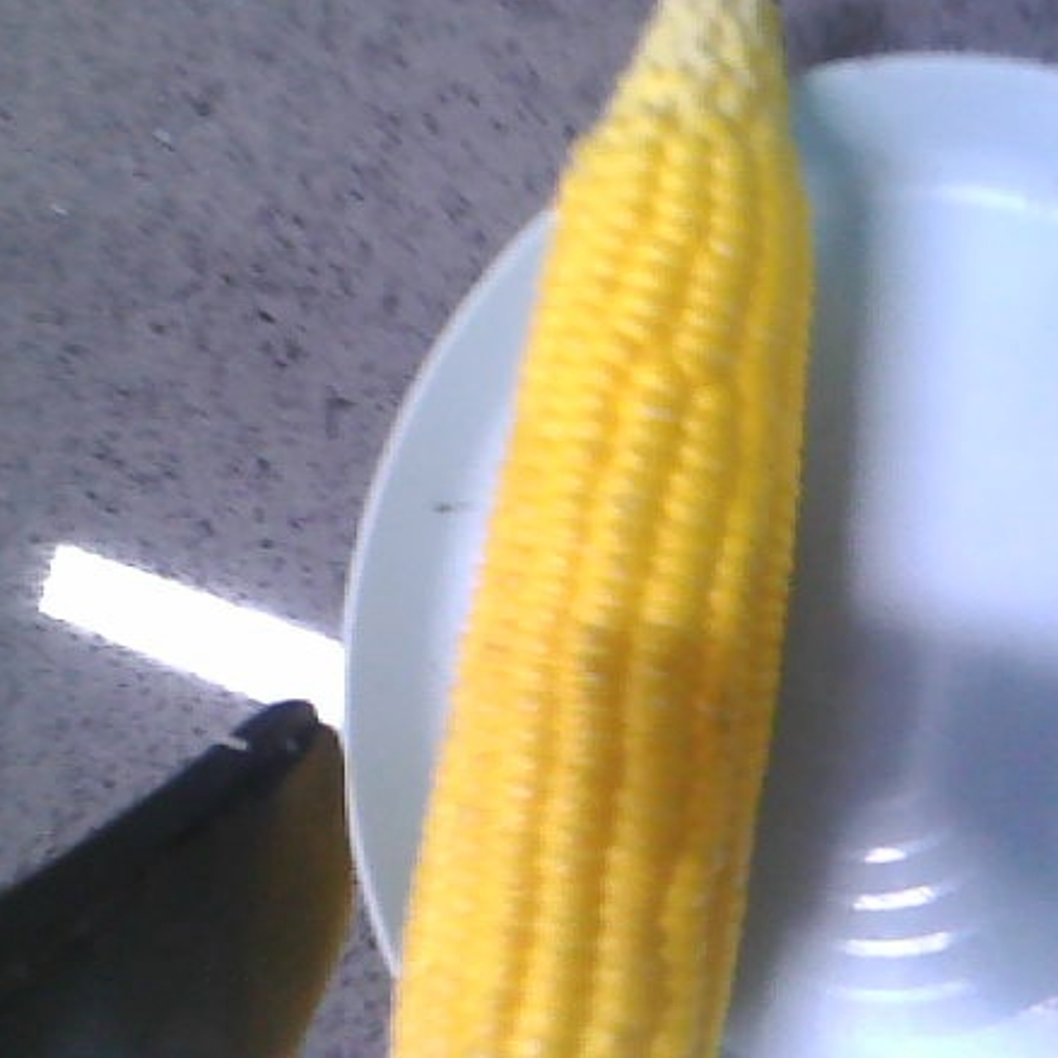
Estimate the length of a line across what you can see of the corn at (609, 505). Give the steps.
Physical size ≈ 4.5 cm
Edge pixels: (499, 489), (792, 534)
Size in pixels = √((792 − 499)² + (534 − 489)²) = 296 px
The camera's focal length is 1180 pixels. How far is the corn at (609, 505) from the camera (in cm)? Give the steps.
Distance = focal length × physical size ÷ size in pixels = 1180 × 4.5 ÷ 296 = 17.9 cm
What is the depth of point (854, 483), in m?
0.199
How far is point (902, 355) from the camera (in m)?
0.198
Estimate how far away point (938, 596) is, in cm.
18.8
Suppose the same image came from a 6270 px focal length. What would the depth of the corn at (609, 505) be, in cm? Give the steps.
Distance = focal length × physical size ÷ size in pixels = 6270 × 4.5 ÷ 296 = 95.3 cm
